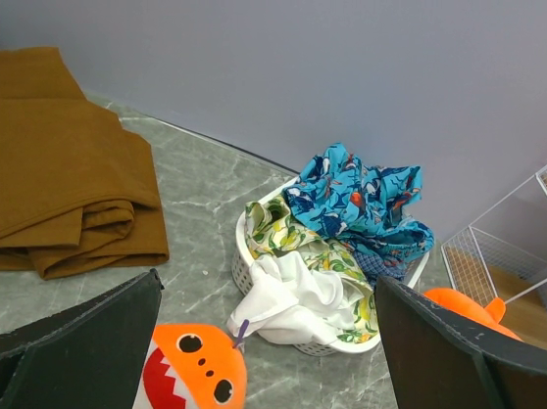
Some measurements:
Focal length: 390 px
please estimate depth for the brown cloth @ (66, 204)
(in millimeters) No need to be exact. Answer in JSON.
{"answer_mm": 405}
do i go right to grab the brown cloth? Answer in JSON.
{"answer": false}
